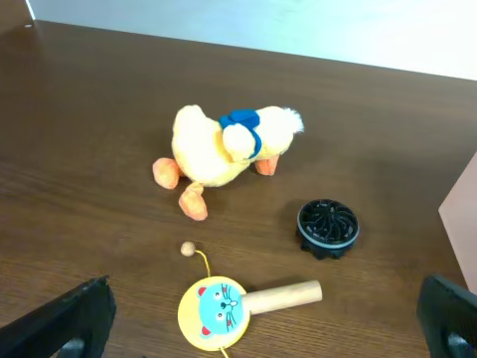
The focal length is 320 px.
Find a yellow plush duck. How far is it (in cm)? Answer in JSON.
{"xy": [218, 145], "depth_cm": 28.0}
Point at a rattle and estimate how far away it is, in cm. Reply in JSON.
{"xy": [218, 306], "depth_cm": 22.1}
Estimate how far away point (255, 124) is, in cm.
28.7
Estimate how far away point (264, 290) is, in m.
0.23
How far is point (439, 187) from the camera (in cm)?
34.9
